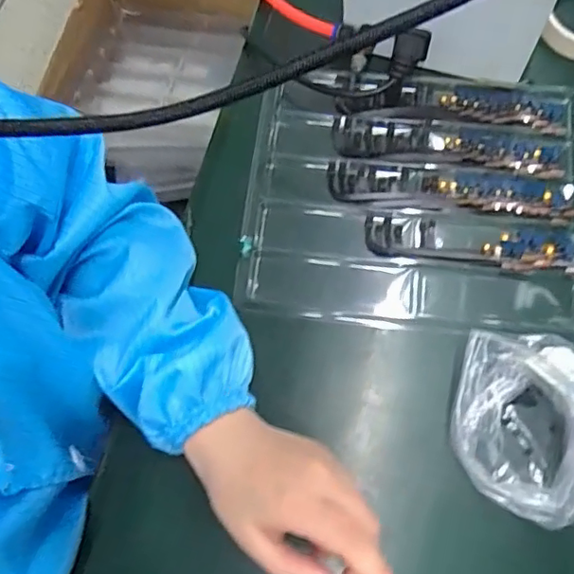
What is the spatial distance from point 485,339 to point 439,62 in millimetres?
247

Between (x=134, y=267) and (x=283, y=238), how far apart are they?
13.1cm

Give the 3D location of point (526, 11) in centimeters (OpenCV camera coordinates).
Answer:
(17.5, -20.1, 40.4)

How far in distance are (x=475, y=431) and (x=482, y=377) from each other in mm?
37

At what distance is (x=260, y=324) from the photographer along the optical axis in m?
0.432

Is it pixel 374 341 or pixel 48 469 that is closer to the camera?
pixel 48 469

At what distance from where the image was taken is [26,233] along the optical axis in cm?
33.1

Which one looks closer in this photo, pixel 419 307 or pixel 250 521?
pixel 250 521

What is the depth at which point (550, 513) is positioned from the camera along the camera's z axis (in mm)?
348

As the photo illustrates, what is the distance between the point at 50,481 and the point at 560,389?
0.317 m

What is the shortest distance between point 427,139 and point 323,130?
8.8 cm

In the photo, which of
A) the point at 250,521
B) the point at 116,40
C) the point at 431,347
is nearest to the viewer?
the point at 250,521

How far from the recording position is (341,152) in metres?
0.467

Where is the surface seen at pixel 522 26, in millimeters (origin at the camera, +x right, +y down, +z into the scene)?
(178, -197, 419)

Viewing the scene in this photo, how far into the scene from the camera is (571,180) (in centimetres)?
44.1

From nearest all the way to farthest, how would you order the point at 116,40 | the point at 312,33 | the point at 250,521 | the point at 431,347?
the point at 250,521 < the point at 431,347 < the point at 312,33 < the point at 116,40

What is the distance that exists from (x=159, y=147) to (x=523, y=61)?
1.484ft

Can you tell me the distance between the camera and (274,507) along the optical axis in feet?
1.012

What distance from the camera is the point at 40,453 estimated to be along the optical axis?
0.318 m

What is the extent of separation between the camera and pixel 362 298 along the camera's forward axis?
428mm

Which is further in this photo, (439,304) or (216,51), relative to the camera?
(216,51)

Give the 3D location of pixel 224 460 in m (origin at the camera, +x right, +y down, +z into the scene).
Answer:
(-0.036, 0.102, 0.334)

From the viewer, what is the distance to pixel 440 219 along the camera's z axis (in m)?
0.443
